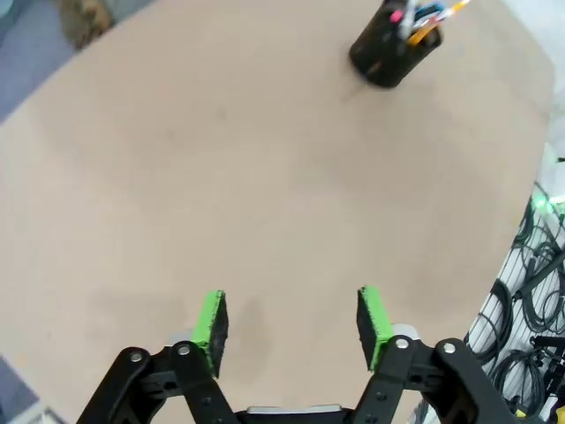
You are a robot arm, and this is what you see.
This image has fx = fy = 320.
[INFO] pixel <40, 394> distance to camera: 22.5 cm
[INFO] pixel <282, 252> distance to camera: 30.9 cm
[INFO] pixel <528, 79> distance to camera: 49.8 cm
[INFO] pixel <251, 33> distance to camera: 34.3 cm
